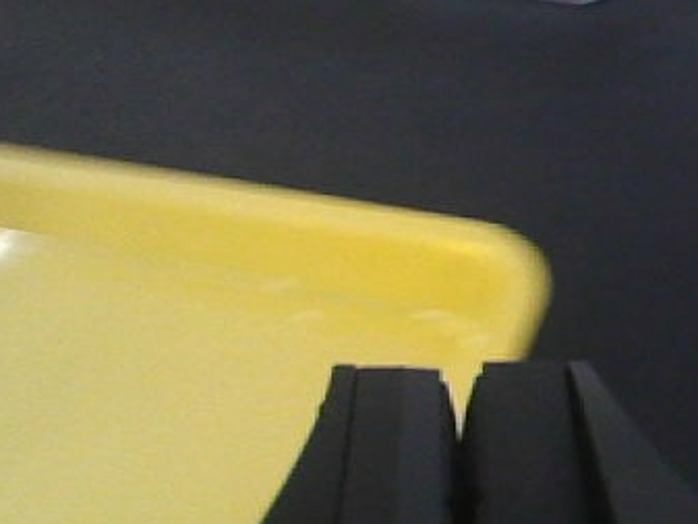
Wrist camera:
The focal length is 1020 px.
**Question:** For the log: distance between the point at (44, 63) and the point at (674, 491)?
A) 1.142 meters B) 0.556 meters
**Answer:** B

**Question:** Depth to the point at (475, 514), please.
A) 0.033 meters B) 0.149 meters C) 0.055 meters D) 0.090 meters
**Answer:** D

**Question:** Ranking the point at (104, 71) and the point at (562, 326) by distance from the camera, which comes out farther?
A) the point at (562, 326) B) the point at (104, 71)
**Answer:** B

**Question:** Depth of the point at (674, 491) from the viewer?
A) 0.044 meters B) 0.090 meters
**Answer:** B

